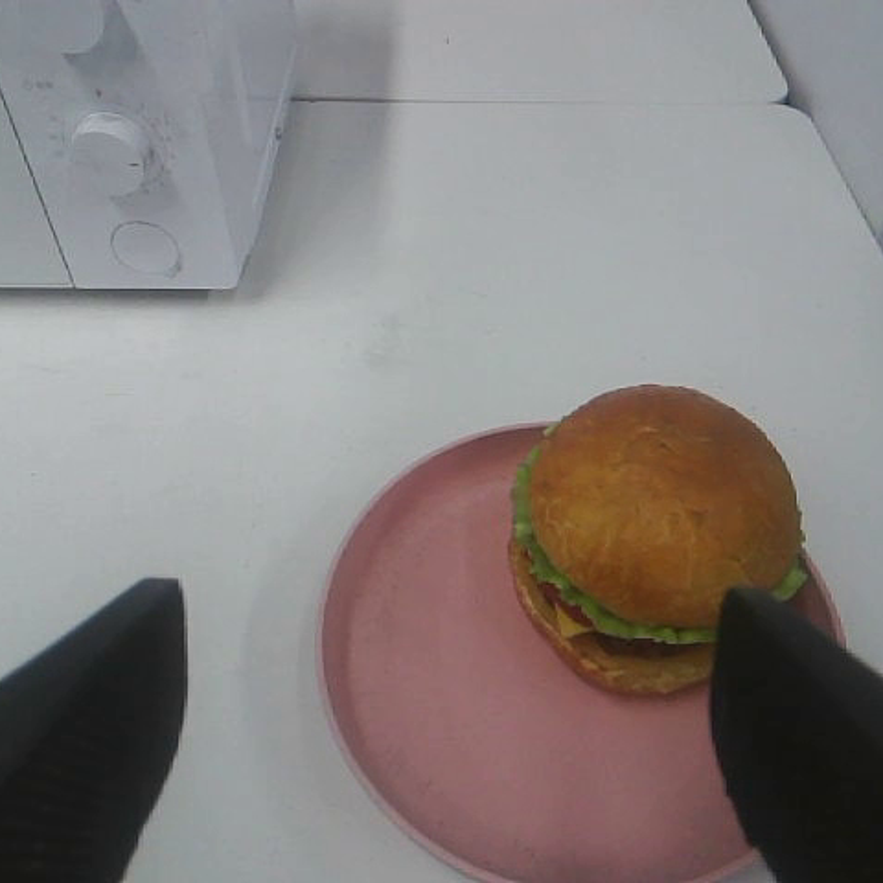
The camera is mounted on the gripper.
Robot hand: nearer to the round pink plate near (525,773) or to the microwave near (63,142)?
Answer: round pink plate
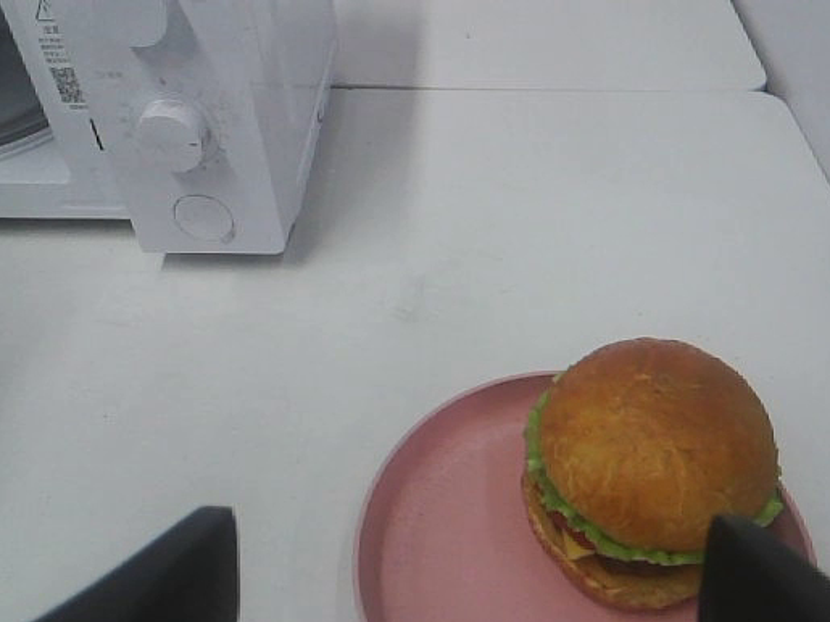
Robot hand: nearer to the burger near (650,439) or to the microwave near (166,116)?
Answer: burger
